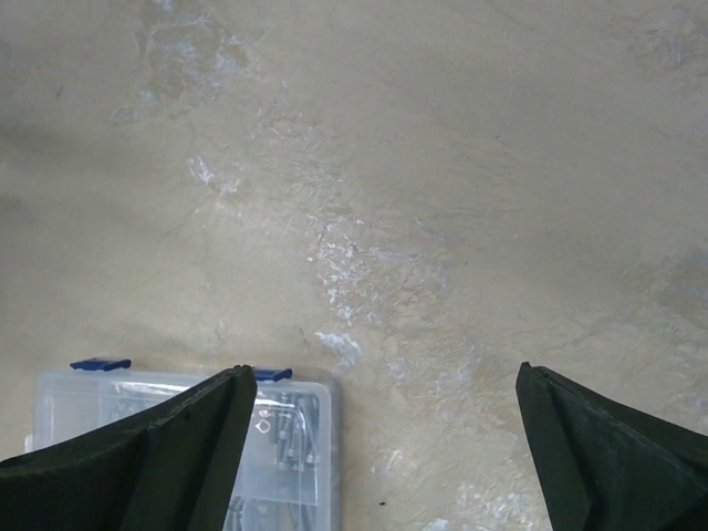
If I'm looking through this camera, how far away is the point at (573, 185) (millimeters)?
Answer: Looks like 276 mm.
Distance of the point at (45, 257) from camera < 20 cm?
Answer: no
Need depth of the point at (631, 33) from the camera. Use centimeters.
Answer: Approximately 27 cm.
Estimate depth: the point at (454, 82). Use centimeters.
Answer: The camera is 30 cm from the point at (454, 82).
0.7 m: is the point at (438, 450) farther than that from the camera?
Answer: no
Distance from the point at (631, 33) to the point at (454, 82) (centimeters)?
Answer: 11 cm or so.
